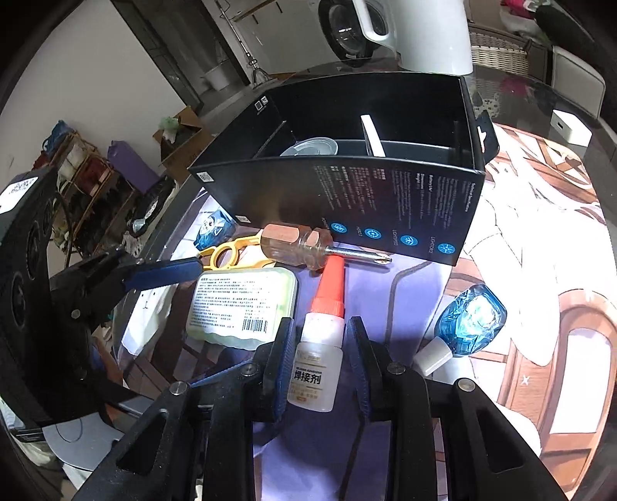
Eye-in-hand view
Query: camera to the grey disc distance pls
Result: Roughly 18.7cm from the viewpoint.
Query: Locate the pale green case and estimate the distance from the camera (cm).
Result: 241,304, 13.6cm
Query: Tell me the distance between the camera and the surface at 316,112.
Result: It's about 18.4cm away.
